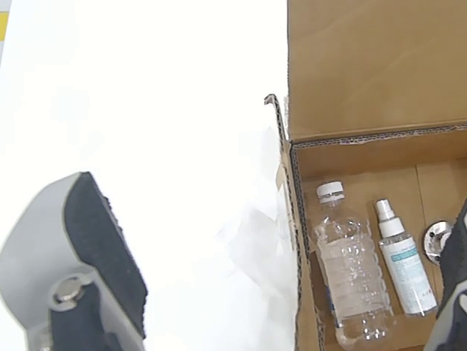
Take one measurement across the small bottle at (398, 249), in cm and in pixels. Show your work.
Actual span: about 14.0 cm
Opposite edges: (380, 199), (423, 315)
Apparent span = sqrt((423 - 380)^2 + (315 - 199)^2) = 124 px
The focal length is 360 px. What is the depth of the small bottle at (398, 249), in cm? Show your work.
Depth = focal length * actual span / apparent span = 360 * 14.0 / 124 = 40.6 cm
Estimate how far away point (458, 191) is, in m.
0.47
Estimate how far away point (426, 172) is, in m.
0.47
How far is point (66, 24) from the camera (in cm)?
45.7
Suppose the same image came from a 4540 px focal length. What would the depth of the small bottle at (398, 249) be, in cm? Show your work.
Depth = focal length * actual span / apparent span = 4540 * 14.0 / 124 = 512.6 cm
